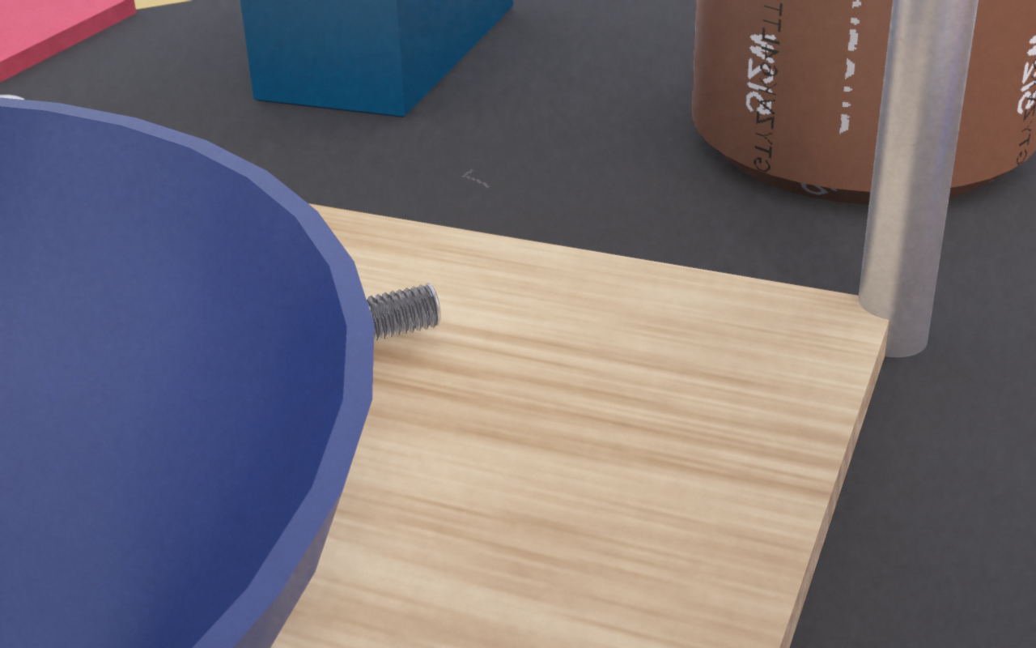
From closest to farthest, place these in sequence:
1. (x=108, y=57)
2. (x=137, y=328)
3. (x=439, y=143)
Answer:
(x=137, y=328) < (x=439, y=143) < (x=108, y=57)

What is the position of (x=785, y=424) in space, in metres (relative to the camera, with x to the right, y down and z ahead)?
(0.042, 0.016, 0.222)

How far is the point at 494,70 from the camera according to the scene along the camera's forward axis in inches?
14.62

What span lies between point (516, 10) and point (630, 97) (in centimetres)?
7.2

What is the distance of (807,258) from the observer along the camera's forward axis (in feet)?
0.924

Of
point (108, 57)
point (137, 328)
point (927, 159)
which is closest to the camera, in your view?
point (137, 328)

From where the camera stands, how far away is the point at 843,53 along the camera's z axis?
27.9 cm

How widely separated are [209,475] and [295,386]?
0.021m

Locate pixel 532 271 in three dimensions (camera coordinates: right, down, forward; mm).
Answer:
(3, -10, 265)

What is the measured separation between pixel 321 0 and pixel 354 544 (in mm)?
175

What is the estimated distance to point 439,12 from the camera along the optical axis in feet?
1.169

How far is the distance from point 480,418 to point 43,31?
0.228m

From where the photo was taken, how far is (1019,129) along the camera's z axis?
0.295m

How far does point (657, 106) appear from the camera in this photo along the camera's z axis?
348 millimetres

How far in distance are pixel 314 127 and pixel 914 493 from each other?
182mm

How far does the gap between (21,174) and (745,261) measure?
0.139 m

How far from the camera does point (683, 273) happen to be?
263 mm

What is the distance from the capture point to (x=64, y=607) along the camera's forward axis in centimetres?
18.4

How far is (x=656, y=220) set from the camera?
0.297m

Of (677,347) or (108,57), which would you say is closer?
(677,347)

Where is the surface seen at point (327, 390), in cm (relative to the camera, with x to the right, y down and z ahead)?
(-2.1, 0.7, 15.9)

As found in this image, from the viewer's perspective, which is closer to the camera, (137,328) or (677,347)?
(137,328)

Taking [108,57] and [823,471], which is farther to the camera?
[108,57]
